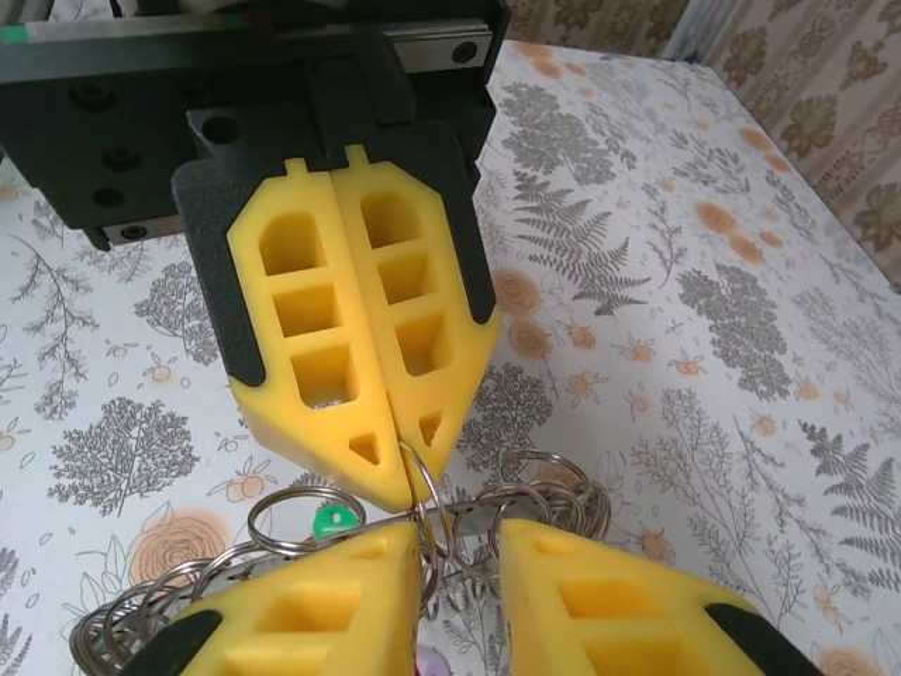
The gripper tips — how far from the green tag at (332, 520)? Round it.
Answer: 19 cm
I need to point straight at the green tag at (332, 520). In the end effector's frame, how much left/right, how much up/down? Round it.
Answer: left: 6 cm and down: 12 cm
